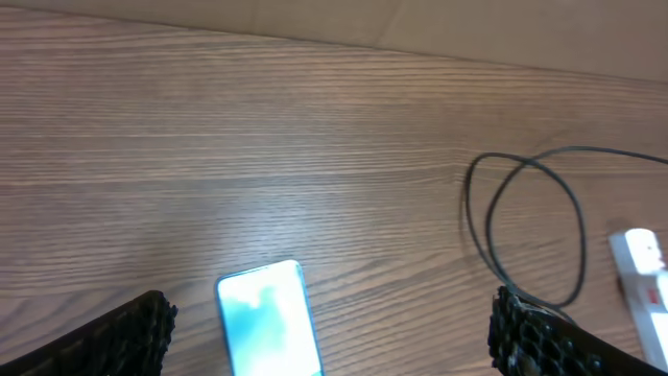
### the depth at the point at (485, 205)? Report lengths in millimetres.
Looks like 418 millimeters.

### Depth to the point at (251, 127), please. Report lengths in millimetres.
347 millimeters.

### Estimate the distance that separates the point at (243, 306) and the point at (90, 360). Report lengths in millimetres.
About 244 millimeters apart.

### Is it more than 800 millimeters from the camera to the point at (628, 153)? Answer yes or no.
no

